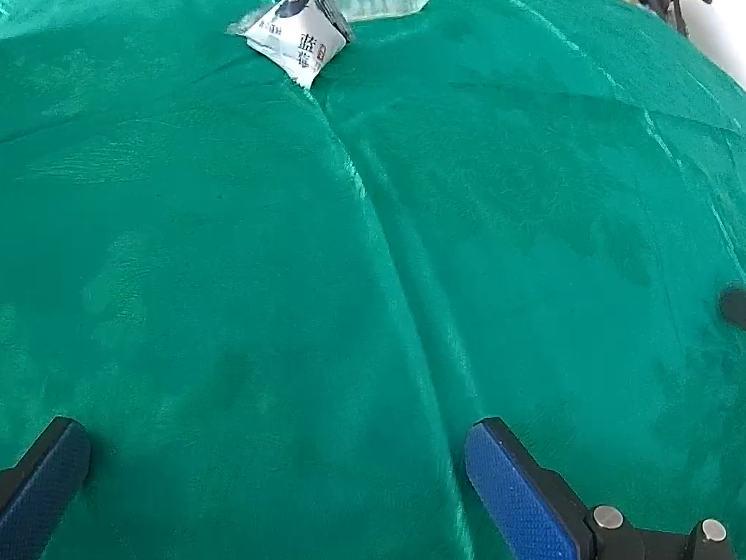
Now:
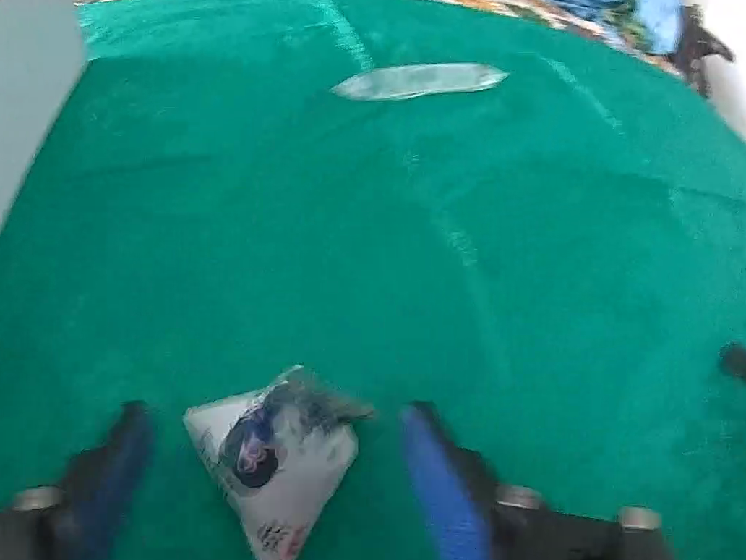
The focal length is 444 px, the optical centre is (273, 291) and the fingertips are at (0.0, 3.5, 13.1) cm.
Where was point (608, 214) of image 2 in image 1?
[568, 139]
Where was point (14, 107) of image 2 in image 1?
out of view
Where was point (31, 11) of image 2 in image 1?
out of view
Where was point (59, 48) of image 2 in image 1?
out of view
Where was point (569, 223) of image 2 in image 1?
[518, 149]
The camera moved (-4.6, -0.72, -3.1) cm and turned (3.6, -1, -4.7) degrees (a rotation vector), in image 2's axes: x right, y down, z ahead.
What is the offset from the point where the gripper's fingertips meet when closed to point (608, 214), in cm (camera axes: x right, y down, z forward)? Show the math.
Match in image 1: (568, 139)
Lens distortion: too large to triangulate
Estimated depth ≈ 22.1 cm
Right of the camera ≈ 21.3 cm
Down from the camera ≈ -4.9 cm
From the fingertips = (right, down, depth) − fingertips = (21.3, -4.9, 22.1) − (0.0, 3.5, 13.1) = (21.3, -8.4, 9.0) cm
If I closed now, would that point be between the fingertips? no
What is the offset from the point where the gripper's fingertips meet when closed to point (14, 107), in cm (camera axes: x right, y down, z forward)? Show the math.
Match in image 1: out of view, so can't triangulate
Estimated depth ≈ 19.0 cm
Right of the camera ≈ -13.7 cm
Down from the camera ≈ -9.7 cm
From the fingertips = (right, down, depth) − fingertips = (-13.7, -9.7, 19.0) − (0.0, 3.5, 13.1) = (-13.7, -13.2, 5.9) cm
If I closed now, would that point be between the fingertips? no
